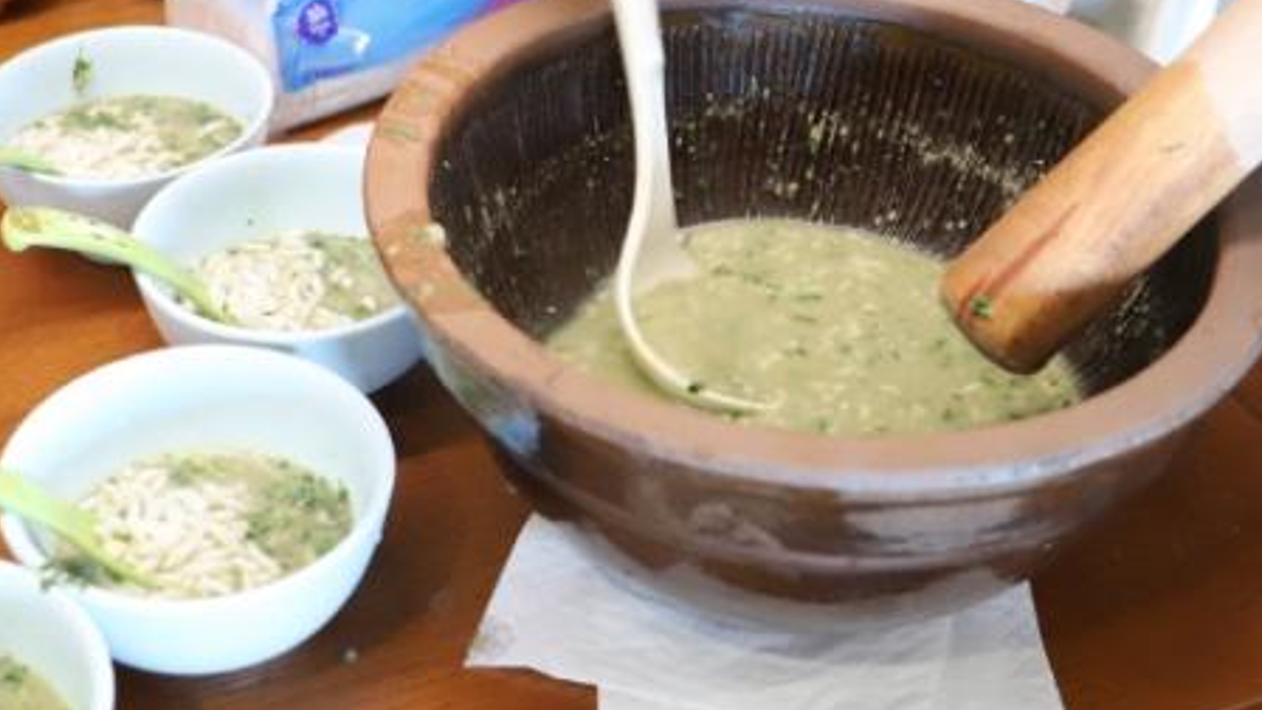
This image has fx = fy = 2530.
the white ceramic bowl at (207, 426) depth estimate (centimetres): 81.6
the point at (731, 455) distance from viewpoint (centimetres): 66.8
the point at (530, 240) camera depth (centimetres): 84.4
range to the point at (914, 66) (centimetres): 88.2
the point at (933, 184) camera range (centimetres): 89.6
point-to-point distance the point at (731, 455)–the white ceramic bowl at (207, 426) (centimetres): 22.6
